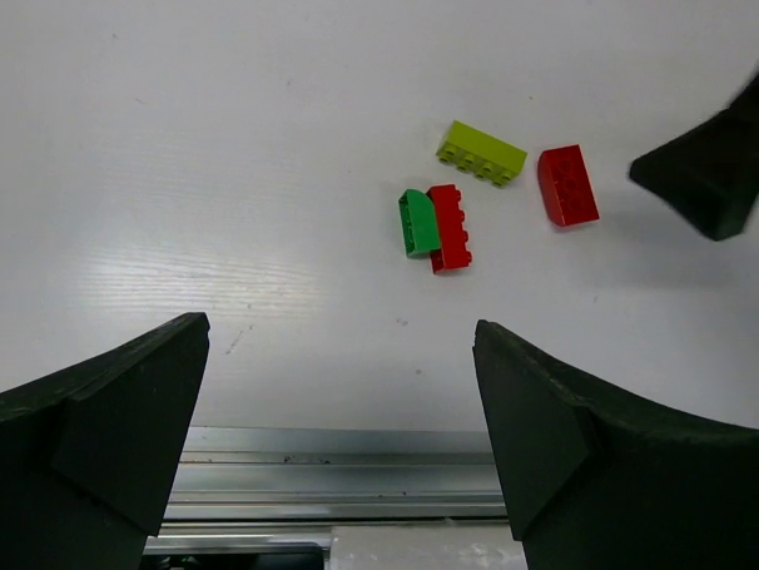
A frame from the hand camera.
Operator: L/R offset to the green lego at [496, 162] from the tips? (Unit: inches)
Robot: 4.3in right
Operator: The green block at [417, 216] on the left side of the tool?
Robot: no
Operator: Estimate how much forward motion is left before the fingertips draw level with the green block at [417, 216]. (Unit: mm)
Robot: roughly 181mm
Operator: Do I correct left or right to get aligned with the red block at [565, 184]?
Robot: right
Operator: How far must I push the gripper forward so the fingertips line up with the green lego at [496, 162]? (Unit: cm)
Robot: roughly 22.3cm
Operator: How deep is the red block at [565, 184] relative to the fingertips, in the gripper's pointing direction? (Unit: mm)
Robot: roughly 223mm
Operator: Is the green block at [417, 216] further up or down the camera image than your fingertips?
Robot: up
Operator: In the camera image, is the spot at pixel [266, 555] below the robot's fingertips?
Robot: yes
